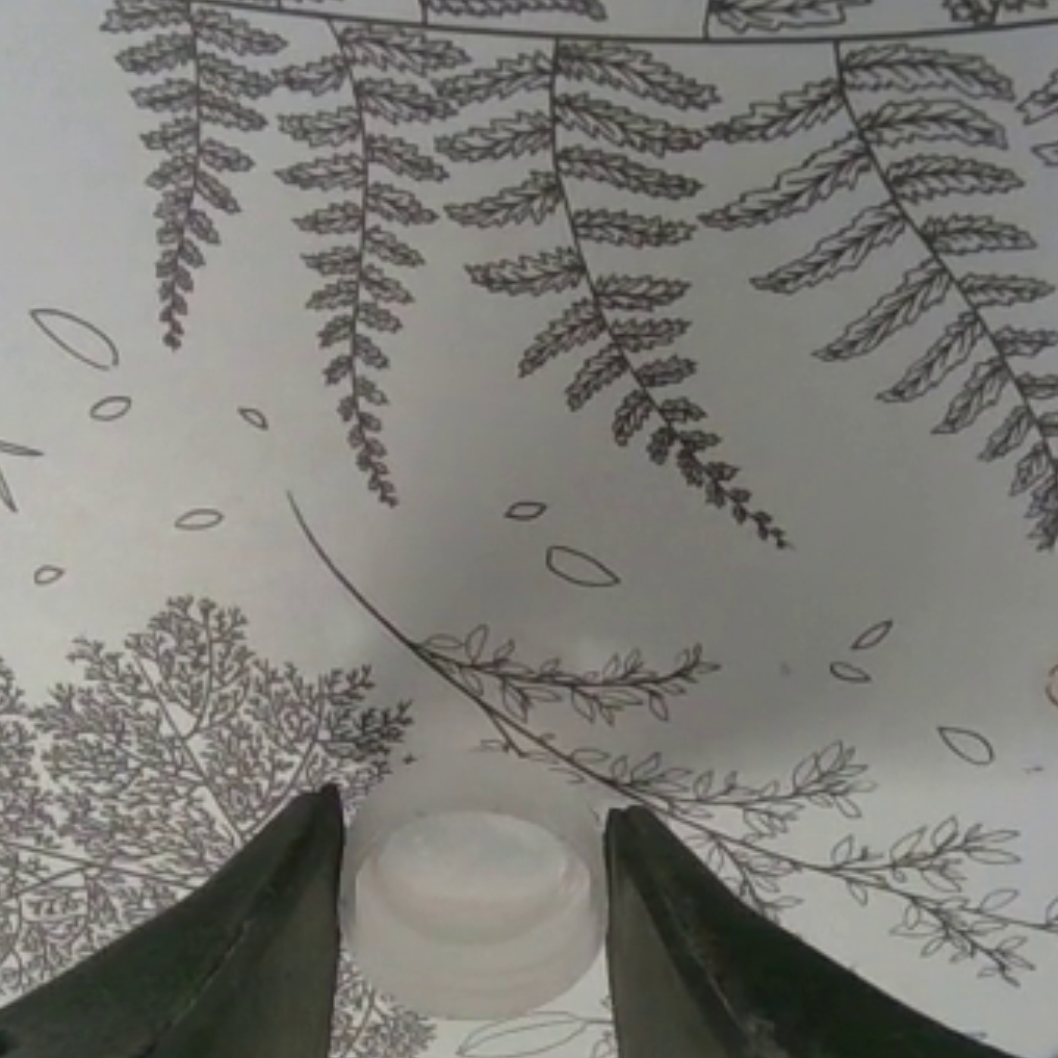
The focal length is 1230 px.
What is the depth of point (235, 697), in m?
0.15
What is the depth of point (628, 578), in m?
0.14
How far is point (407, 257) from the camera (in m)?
0.12
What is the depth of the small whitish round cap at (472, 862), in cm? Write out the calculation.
Real size ≈ 3.2 cm
Endpoints: (472, 756), (472, 1015)
Size in the image = 1015 - 756 = 259 px
Depth = focal length × real size / size in the image = 1230 × 3.2 / 259 = 15.2 cm
